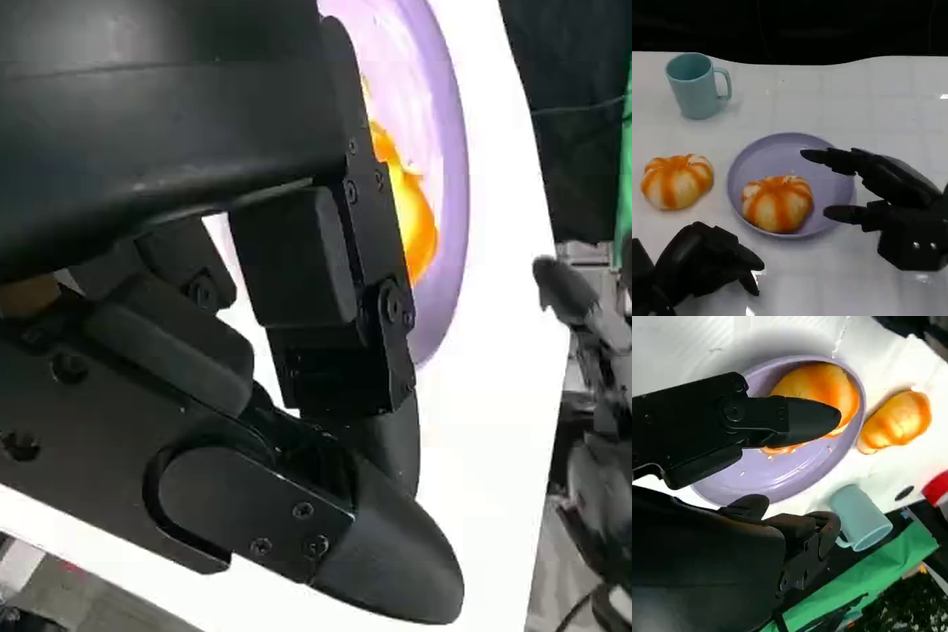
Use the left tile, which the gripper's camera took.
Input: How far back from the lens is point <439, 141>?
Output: 32.3 cm
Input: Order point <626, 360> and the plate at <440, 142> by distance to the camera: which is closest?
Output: point <626, 360>
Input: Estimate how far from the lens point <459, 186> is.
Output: 33.1 cm
